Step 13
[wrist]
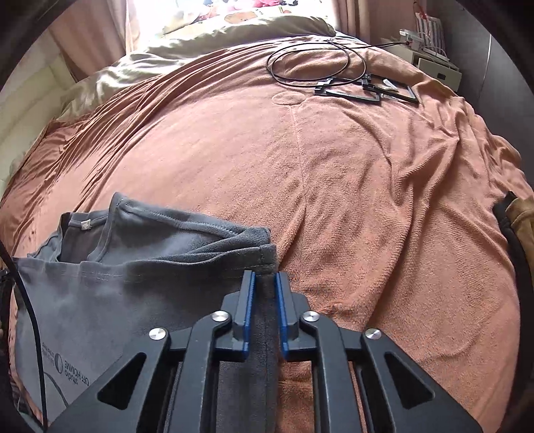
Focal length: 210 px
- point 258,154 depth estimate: 8 in
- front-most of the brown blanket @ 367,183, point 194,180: the brown blanket @ 367,183
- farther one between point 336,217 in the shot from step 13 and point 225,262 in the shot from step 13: point 336,217 in the shot from step 13
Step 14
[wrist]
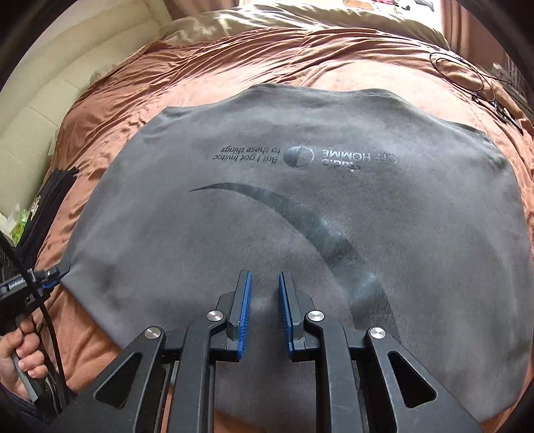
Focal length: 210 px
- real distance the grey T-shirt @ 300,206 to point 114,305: 7 in
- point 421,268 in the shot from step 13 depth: 5 in
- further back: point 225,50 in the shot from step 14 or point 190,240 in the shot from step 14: point 225,50 in the shot from step 14
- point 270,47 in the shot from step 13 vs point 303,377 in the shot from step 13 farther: point 270,47 in the shot from step 13
